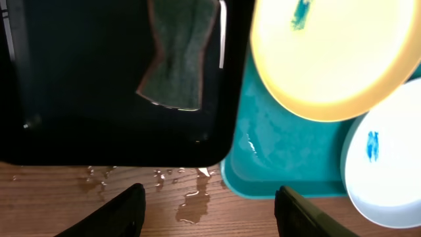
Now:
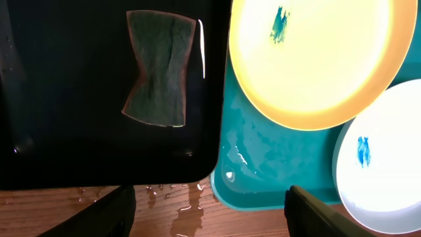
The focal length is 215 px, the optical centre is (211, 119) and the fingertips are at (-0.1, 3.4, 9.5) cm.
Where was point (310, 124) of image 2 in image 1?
[323, 115]
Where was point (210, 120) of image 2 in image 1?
[225, 105]
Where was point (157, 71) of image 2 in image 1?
[176, 51]
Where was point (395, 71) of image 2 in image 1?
[411, 67]
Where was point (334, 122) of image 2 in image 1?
[347, 115]
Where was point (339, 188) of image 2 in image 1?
[346, 182]
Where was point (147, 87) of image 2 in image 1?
[164, 68]
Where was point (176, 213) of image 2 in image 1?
[183, 198]
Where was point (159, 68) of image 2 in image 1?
[178, 48]
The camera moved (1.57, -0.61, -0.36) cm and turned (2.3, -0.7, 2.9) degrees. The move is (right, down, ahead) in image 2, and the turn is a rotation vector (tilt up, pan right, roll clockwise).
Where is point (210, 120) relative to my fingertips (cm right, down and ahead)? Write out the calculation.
In image 1: (225, 105)
Lens distortion: small
Corrected for the turn = (225, 105) rotated by (-2.3, 0.7, -2.9) degrees = (227, 113)
Parallax in x = 227 - 210 = 17 px
Pixels from centre = 227 - 211 = 16 px
Depth = (focal length · move right - pixels from centre · move ahead) / parallax = (215 · 1.57 - 16 · (-0.36)) / 17 = (337.55 - (-5.76)) / 17 = 343.31 / 17 = 20.2 cm
Right of the camera = (x - centre x) · depth / focal length = (210 - 211) · 20.2 / 215 = -0.1 cm
Down from the camera = (y - centre y) · depth / focal length = (120 - 119) · 20.2 / 215 = 0.1 cm
From the fingertips = (right, down, depth) - fingertips = (-0.1, 0.1, 20.2) - (-0.1, 3.4, 9.5) = (0.0, -3.3, 10.7) cm
Between the fingers? no
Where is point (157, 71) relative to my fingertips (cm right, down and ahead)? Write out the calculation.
In image 1: (176, 51)
Lens distortion: small
Corrected for the turn = (176, 51) rotated by (-2.3, 0.7, -2.9) degrees = (176, 62)
Parallax in x = 176 - 157 = 19 px
Pixels from centre = 176 - 211 = -35 px
Depth = (focal length · move right - pixels from centre · move ahead) / parallax = (215 · 1.57 - (-35) · (-0.36)) / 19 = (337.55 - 12.6) / 19 = 324.95 / 19 = 17.1 cm
Right of the camera = (x - centre x) · depth / focal length = (157 - 211) · 17.1 / 215 = -4.3 cm
Down from the camera = (y - centre y) · depth / focal length = (71 - 119) · 17.1 / 215 = -3.8 cm
From the fingertips = (right, down, depth) - fingertips = (-4.3, -3.8, 17.1) - (-0.1, 3.4, 9.5) = (-4.2, -7.2, 7.6) cm
Between the fingers? no
